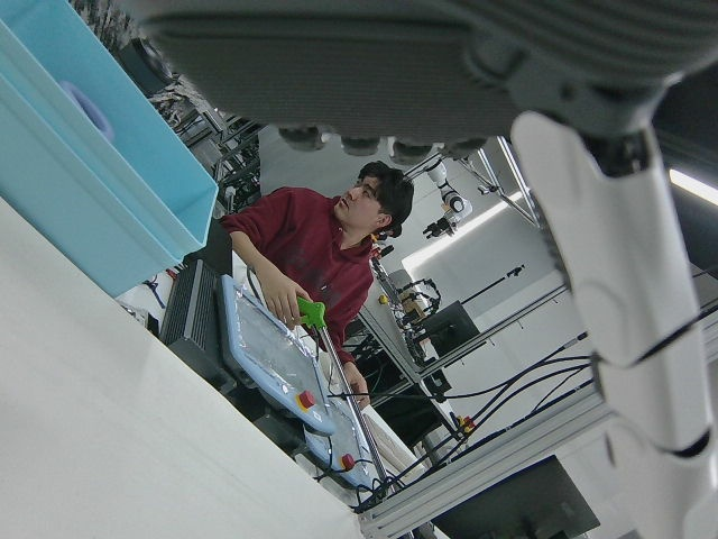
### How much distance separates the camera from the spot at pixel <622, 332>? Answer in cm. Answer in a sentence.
Along the camera's viewing axis, the spot at pixel <622, 332> is 8.7 centimetres out.

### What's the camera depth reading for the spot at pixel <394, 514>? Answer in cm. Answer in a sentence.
Relative to the camera, the spot at pixel <394, 514> sits at a depth of 83.2 centimetres.

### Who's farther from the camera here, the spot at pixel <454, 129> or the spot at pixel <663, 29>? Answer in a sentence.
Between the spot at pixel <454, 129> and the spot at pixel <663, 29>, the object deeper in the scene is the spot at pixel <454, 129>.

